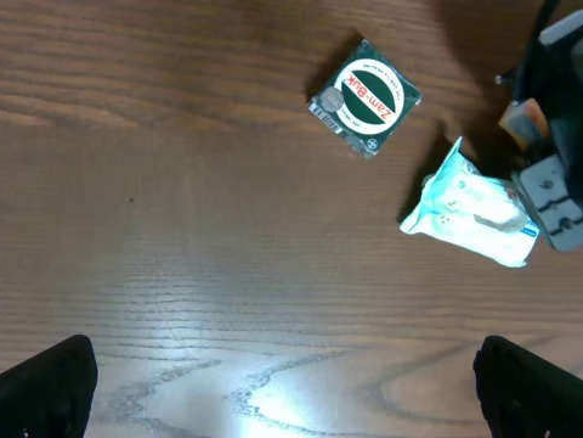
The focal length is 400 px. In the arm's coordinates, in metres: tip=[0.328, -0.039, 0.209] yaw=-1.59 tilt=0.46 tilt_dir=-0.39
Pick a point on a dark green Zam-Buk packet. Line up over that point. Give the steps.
Dark green Zam-Buk packet: at (367, 99)
Spot straight below the gripper: (231, 255)
Error right in the picture ≈ 0.100 m
Error up in the picture ≈ 0.120 m
Picture right, in the arm's axes = (cos(yaw), sin(yaw)) = (cos(-1.59), sin(-1.59)) = (-0.019, -1.000)
Picture up, in the arm's axes = (-sin(yaw), cos(yaw)) = (1.000, -0.019)
Move = error right × picture right + error up × picture up = 0.100 × (-0.019, -1.000) + 0.120 × (1.000, -0.019) = (0.118, -0.102) m
Goal = tip + move = (0.328, -0.039) + (0.118, -0.102) = (0.446, -0.141) m
Distance to move = √(0.118² + (-0.102)²) = 0.156 m
Lined up before the move (within 0.02 m)? 0.156 ≥ 0.02, so no
